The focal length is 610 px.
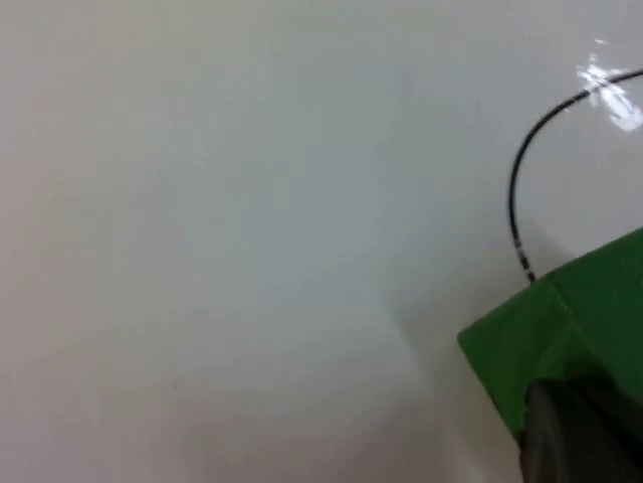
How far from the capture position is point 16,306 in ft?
0.50

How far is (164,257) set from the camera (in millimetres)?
163

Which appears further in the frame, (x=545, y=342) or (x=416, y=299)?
(x=416, y=299)

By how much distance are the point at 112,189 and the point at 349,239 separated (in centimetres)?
6.6

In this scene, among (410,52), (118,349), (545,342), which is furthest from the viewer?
(410,52)

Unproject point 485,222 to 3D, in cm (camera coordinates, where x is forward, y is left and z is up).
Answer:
(18.4, -4.8, 0.9)

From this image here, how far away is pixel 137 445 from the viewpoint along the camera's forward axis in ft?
0.47

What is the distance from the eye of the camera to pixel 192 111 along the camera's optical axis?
0.601 ft

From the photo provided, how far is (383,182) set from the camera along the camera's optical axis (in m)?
0.18

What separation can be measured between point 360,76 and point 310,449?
11.6cm

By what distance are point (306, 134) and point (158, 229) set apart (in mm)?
53

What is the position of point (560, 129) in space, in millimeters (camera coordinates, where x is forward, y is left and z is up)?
(203, -76, 40)

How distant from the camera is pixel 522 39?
217 millimetres

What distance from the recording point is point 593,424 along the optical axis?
0.10 metres

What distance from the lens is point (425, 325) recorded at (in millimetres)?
167

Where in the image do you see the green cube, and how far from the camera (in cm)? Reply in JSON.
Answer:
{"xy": [568, 322], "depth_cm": 11.9}

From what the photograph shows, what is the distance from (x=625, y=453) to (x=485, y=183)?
112 mm

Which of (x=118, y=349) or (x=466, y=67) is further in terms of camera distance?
(x=466, y=67)
